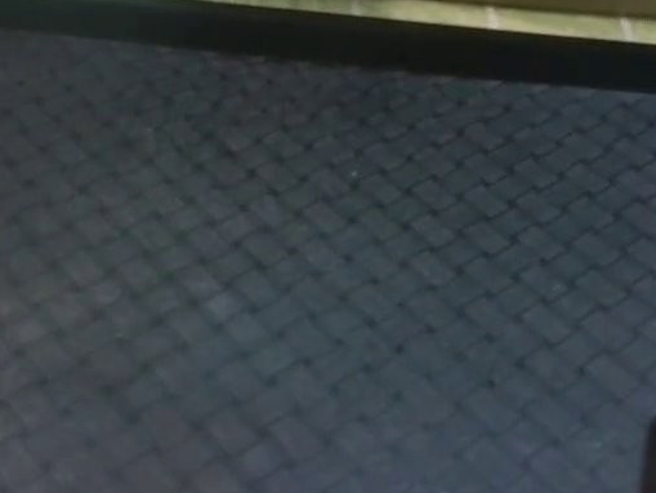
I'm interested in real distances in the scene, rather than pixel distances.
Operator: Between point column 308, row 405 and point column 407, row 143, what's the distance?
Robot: I get 4.0 inches.
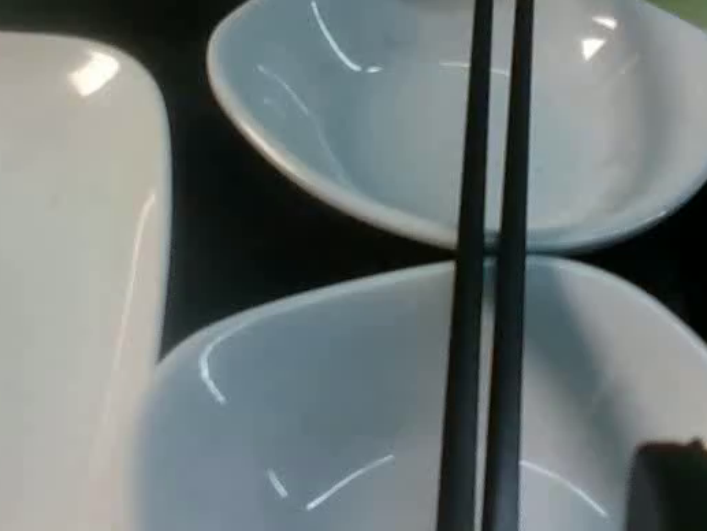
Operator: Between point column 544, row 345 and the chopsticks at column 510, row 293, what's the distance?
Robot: I get 0.5 inches.
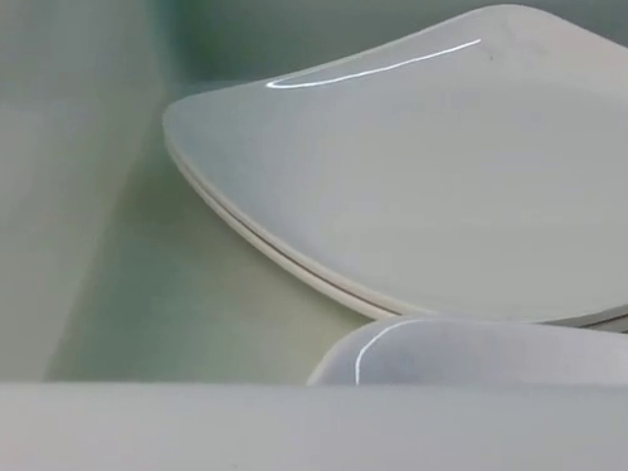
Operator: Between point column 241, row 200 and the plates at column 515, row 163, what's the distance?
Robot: I get 5.0 inches.
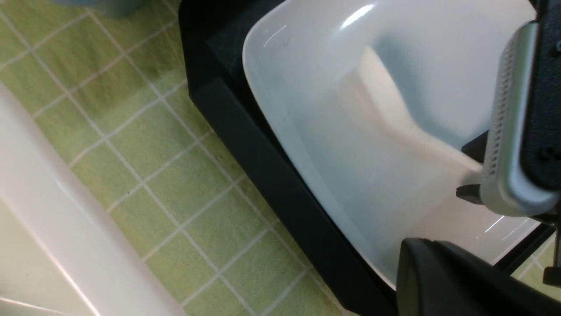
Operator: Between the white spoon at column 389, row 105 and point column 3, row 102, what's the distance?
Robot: I get 9.7 inches.
